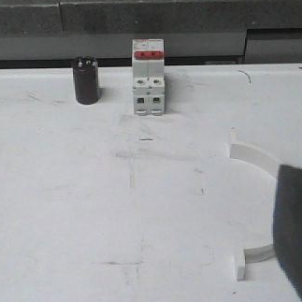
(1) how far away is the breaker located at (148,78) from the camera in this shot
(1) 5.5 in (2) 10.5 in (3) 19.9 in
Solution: 3
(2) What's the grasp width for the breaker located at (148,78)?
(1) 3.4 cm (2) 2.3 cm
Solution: 1
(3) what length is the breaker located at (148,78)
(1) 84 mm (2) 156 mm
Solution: 1
